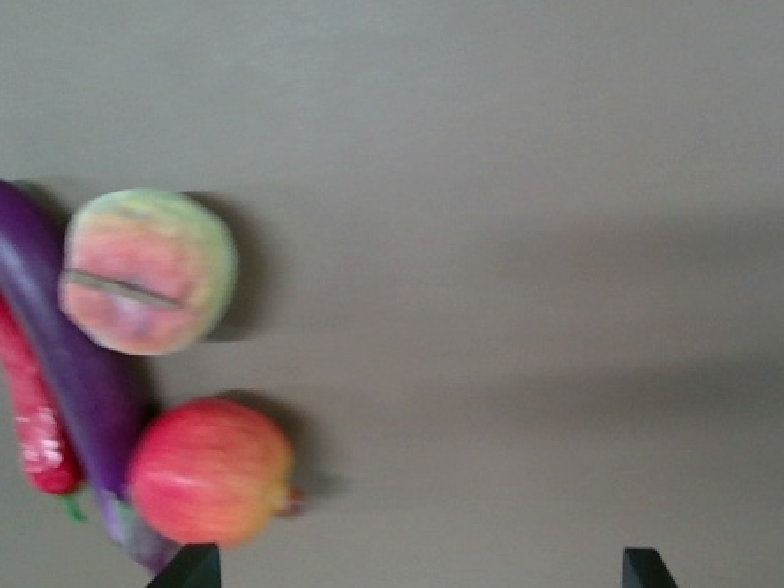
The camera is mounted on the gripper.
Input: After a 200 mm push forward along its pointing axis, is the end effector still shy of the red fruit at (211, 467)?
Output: No
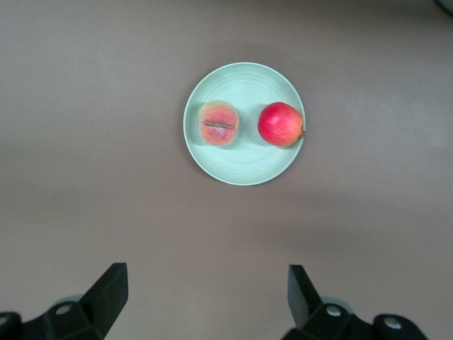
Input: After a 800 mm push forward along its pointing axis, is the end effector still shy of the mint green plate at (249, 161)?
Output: No
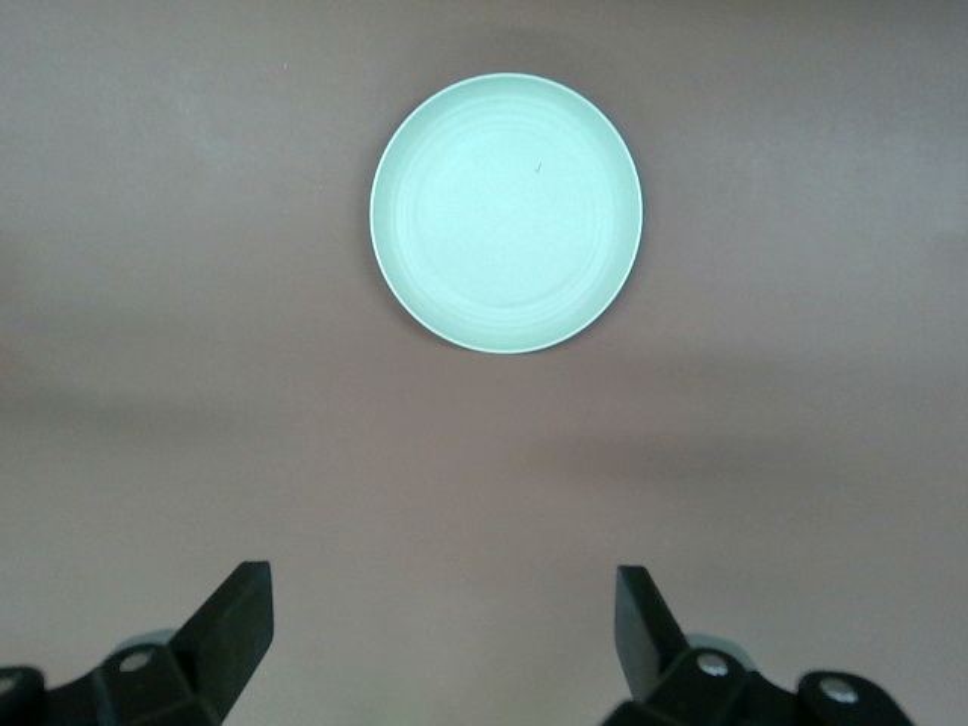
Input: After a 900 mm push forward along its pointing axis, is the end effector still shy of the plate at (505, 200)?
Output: No
